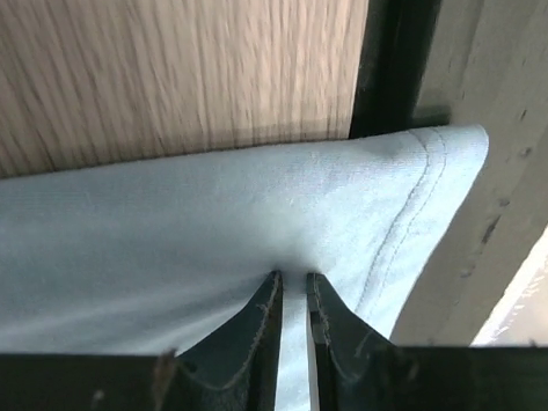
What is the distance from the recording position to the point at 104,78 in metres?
0.08

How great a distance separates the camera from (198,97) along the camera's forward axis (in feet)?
0.31

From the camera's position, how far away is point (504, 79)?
0.13m

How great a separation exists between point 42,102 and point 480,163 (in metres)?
0.12

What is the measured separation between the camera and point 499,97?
0.13m

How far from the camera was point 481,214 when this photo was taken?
0.579ft

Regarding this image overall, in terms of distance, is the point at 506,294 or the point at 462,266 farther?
the point at 506,294

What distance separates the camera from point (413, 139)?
0.13 metres

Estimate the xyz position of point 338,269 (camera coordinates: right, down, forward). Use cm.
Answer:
(2.2, 2.2, 15.2)

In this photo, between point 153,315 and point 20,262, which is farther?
point 153,315

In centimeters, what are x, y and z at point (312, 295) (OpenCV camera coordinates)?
(1.0, 2.4, 12.2)

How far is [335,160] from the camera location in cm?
12.0

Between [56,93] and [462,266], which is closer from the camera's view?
[56,93]

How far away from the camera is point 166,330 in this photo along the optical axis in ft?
0.45

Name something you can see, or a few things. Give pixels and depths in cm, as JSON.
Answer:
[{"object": "counter", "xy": [143, 48], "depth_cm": 8.4}]

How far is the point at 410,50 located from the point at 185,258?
7.8cm

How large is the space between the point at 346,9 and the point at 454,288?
0.16 metres

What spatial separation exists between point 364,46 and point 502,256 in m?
0.15
